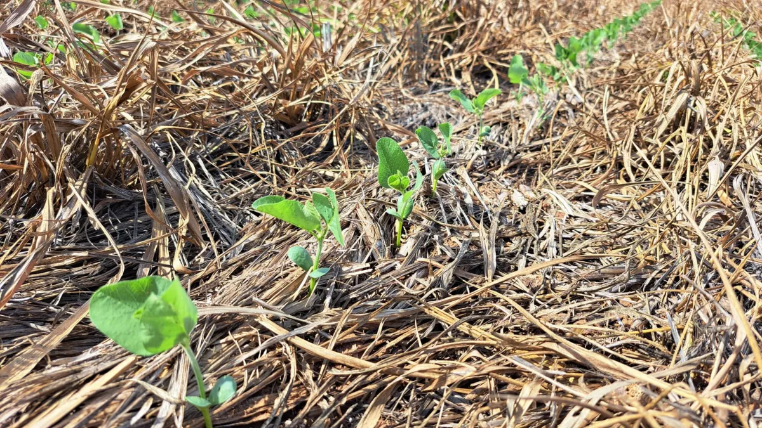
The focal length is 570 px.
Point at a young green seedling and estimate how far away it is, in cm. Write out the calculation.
Position in the image: (308, 224)
Edges: (282, 196), (328, 269)
Span in the image = √((328 - 282)² + (269 - 196)²) = 86 px
Actual span ≈ 5.6 cm
Distance from the camera = focal length · actual span / span in the image = 570 · 5.6 / 86 = 37.1 cm
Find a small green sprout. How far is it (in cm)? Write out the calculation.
Position in the image: (397, 180)
Edges: (388, 137), (401, 245)
Span in the image = √((401 - 388)² + (245 - 137)²) = 109 px
Actual span ≈ 8.1 cm
Distance from the camera = focal length · actual span / span in the image = 570 · 8.1 / 109 = 42.4 cm
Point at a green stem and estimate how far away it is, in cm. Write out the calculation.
Position in the image: (316, 261)
Edges: (308, 296), (323, 229)
Span in the image = √((323 - 308)² + (296 - 229)²) = 69 px
Actual span ≈ 4.5 cm
Distance from the camera = focal length · actual span / span in the image = 570 · 4.5 / 69 = 37.2 cm
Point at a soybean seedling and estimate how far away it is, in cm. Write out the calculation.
Position in the image: (155, 326)
Edges: (110, 284), (228, 398)
Span in the image = √((228 - 110)² + (398 - 284)²) = 164 px
Actual span ≈ 8.2 cm
Distance from the camera = focal length · actual span / span in the image = 570 · 8.2 / 164 = 28.5 cm
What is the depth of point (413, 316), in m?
0.38
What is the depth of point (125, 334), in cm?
28.2
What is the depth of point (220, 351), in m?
0.34
